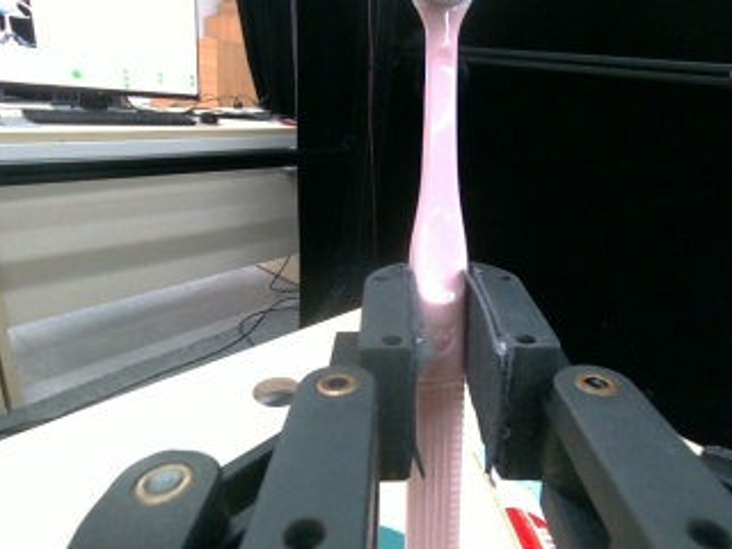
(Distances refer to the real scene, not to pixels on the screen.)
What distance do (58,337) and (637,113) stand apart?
5.593 feet

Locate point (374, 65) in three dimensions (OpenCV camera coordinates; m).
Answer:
(0.022, -0.551, 1.305)

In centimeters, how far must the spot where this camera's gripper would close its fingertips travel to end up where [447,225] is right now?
2.2

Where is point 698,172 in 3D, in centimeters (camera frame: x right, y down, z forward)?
(66.8, -20.4, 95.6)

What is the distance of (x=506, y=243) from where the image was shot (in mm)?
1298

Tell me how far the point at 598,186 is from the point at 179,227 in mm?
1185

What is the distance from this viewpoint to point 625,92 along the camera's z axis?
1.025 metres

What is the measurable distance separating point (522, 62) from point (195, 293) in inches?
55.14

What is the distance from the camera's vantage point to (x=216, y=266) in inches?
67.14

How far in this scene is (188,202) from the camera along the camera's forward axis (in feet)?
5.062

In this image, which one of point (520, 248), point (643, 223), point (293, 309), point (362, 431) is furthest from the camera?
point (293, 309)

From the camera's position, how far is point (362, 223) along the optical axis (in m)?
1.449

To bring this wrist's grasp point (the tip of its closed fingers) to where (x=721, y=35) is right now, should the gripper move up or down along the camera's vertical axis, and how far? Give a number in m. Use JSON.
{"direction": "up", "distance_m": 0.458}

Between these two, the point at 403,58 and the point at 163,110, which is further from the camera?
the point at 163,110

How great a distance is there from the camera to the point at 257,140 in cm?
137.2

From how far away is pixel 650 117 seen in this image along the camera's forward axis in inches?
39.41

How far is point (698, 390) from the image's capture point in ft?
3.371

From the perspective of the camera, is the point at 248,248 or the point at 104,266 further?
the point at 248,248

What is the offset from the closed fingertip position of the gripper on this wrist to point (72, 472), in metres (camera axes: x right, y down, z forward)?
(-0.233, 0.139, 0.265)

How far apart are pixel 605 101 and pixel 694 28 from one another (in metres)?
0.201

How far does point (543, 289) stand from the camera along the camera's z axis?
1.248m

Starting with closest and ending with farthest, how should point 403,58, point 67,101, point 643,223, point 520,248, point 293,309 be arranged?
point 643,223, point 520,248, point 403,58, point 67,101, point 293,309

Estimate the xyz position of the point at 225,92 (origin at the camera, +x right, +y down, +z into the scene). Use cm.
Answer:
(-56.6, -73.6, 203.5)

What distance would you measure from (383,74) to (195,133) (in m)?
0.550

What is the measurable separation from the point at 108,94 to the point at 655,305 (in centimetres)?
160.4

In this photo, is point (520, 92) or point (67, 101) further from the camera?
point (67, 101)

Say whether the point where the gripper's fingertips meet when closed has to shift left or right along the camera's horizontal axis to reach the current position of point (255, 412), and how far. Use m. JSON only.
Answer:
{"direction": "left", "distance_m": 0.116}
